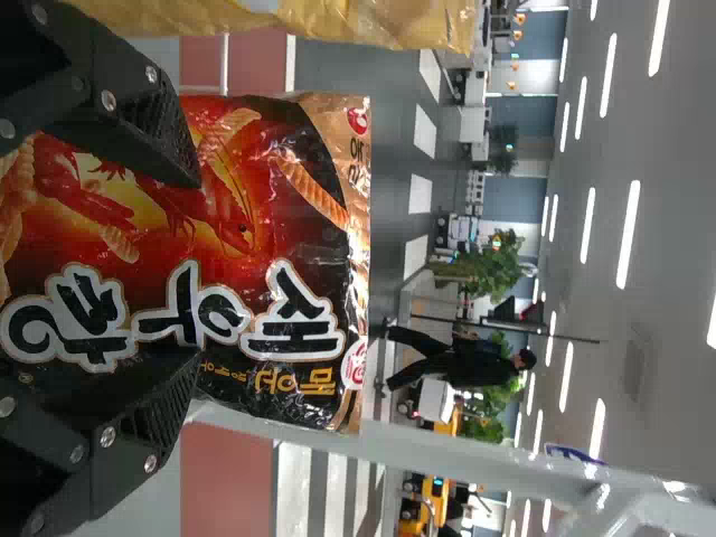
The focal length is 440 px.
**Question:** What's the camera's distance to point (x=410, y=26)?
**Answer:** 17.9 cm or so.

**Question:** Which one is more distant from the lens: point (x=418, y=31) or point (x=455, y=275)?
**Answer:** Point (x=455, y=275) is more distant.

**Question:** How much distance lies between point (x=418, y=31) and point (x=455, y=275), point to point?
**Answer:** Around 671.5 cm, point to point.

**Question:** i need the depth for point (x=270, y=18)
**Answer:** Close to 17.7 cm.

